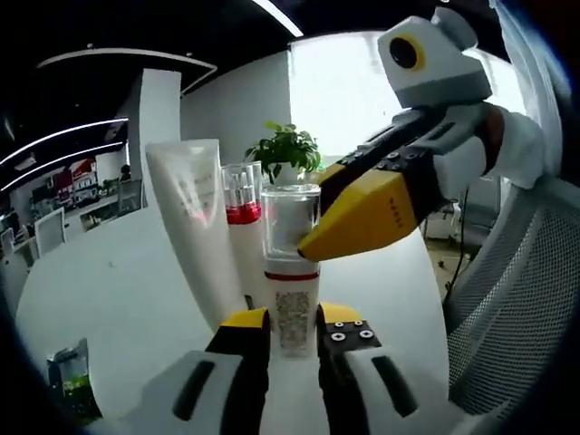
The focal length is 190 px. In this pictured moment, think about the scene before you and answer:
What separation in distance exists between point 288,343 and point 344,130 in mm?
2547

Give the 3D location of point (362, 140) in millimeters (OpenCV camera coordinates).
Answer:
(874, -994, 2190)

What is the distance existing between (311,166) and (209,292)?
0.977 metres

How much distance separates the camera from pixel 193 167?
10.7 centimetres

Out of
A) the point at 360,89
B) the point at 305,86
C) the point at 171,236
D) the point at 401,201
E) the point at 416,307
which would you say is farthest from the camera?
the point at 305,86

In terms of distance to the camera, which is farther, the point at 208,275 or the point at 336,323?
the point at 208,275

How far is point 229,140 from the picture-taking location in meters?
2.843

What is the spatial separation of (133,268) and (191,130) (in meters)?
3.755

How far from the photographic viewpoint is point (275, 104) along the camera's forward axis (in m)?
2.409

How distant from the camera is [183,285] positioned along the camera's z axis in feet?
0.801

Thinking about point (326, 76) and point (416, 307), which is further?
point (326, 76)

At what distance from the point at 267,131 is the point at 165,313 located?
2770mm

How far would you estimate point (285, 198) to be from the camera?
7.8 centimetres

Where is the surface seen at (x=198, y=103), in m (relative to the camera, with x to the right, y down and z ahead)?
(-1.822, -2.202, 2.884)

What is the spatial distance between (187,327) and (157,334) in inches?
1.67

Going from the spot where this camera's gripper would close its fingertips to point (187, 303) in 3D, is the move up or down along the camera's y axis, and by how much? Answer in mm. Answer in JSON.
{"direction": "down", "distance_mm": 63}

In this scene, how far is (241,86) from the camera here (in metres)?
2.495

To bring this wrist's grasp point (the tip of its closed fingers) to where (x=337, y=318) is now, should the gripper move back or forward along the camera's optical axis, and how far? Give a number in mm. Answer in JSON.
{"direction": "back", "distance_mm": 39}

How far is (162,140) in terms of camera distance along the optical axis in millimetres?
2210

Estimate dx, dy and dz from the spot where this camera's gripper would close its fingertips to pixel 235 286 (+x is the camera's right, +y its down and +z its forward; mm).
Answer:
(-45, 6, 22)

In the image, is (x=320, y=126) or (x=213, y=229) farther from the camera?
(x=320, y=126)

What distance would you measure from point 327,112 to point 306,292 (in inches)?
103.32

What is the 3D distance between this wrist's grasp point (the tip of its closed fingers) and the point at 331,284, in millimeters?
139

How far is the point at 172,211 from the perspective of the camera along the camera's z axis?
9.4 centimetres

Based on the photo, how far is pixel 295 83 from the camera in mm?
2255

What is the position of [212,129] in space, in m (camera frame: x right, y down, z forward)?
(-1.428, -1.568, 2.908)

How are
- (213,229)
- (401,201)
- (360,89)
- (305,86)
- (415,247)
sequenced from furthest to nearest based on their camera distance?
(305,86)
(360,89)
(415,247)
(213,229)
(401,201)
